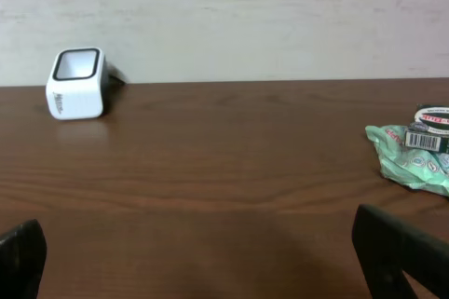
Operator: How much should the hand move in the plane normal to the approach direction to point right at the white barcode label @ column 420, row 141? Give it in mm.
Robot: right 254 mm, then down 78 mm
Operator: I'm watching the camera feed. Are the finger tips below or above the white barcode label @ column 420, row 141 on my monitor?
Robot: below
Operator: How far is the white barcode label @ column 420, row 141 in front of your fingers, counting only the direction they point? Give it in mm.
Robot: 228 mm
